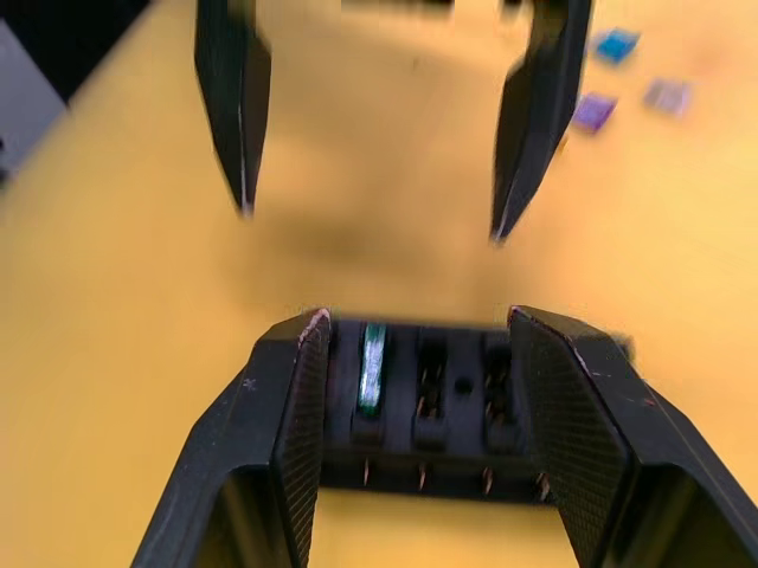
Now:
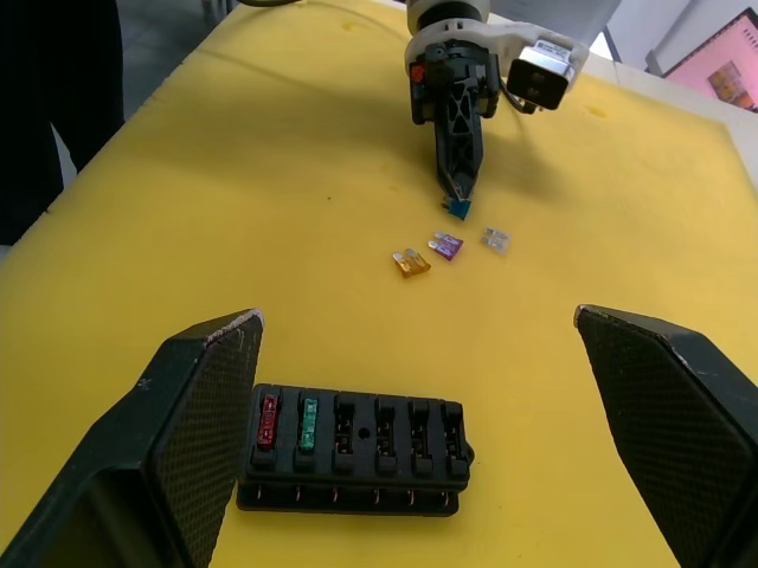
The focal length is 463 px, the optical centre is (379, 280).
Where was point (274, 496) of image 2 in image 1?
[337, 473]
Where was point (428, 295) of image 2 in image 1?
[561, 183]
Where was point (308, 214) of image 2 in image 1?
[385, 87]
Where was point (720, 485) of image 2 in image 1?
on the gripper
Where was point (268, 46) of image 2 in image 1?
out of view
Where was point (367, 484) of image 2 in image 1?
[472, 463]
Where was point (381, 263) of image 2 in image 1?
hidden
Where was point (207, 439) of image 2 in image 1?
on the gripper
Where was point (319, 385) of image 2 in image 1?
[402, 313]
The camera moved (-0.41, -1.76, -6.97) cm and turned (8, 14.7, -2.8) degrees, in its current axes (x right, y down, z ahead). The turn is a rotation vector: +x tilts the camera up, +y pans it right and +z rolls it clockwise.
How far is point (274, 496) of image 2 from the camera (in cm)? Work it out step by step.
Same point in image 1: (337, 473)
Lens distortion: small
Corrected for the turn = (337, 473) rotated by (-8, -14.7, 2.8) degrees = (190, 565)
Disparity in x = 190 − 274 = -84 px
Pixels from centre = 190 − 379 = -189 px
Depth = (focal length × move right − pixels from centre × move ahead) / disparity = (463 × (-0.41) − (-189) × (-6.97)) / (-84) = (-189.83 − 1317.33) / (-84) = -1507.16 / (-84) = 17.9 cm
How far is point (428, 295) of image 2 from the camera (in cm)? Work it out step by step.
Same point in image 1: (561, 183)
Lens distortion: small
Corrected for the turn = (561, 183) rotated by (-8, -14.7, 2.8) degrees = (434, 259)
Disparity in y = 259 − 295 = -36 px
Pixels from centre = 259 − 280 = -21 px
Depth = (focal length × move down − pixels from centre × move ahead) / disparity = (463 × (-1.76) − (-21) × (-6.97)) / (-36) = (-814.88 − 146.37) / (-36) = -961.25 / (-36) = 26.7 cm
